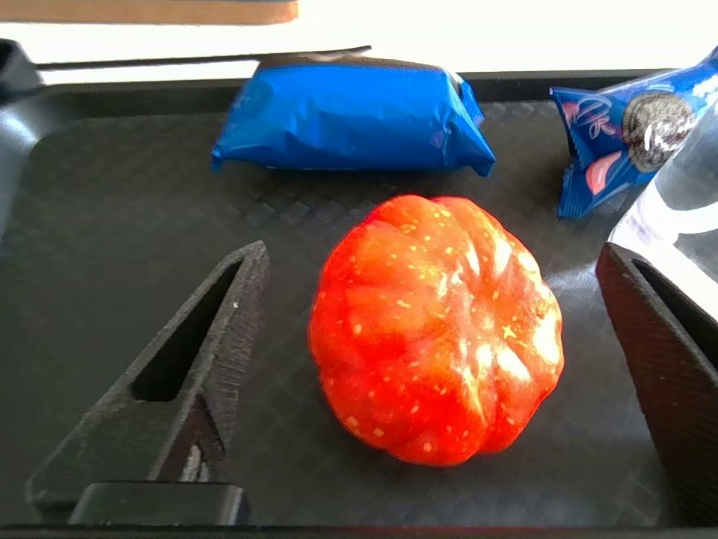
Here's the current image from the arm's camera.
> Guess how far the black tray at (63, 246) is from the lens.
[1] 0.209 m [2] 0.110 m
1
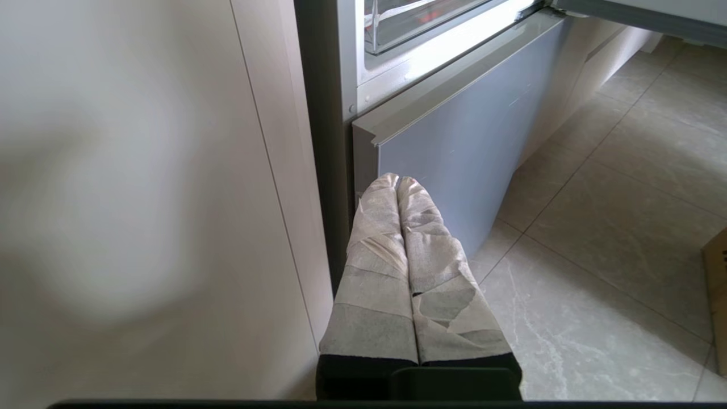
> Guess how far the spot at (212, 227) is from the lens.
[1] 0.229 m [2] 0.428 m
2
